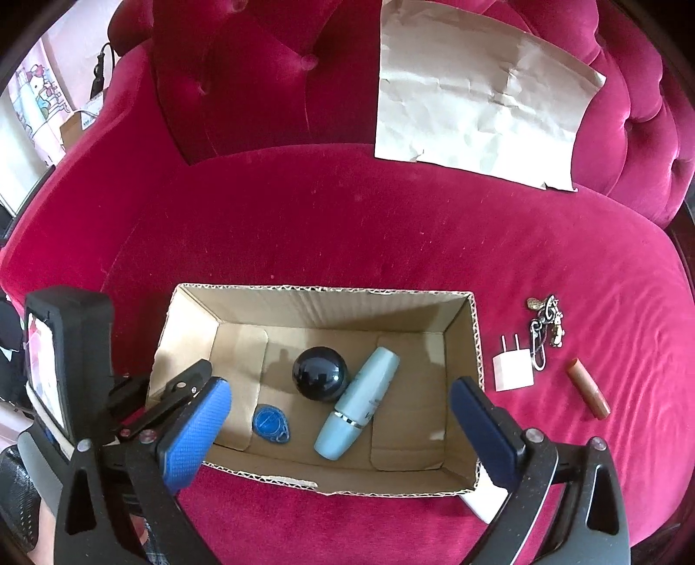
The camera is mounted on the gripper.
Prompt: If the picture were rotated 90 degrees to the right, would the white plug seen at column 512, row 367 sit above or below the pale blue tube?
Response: below

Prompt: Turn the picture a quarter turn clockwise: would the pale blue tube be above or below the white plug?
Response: above

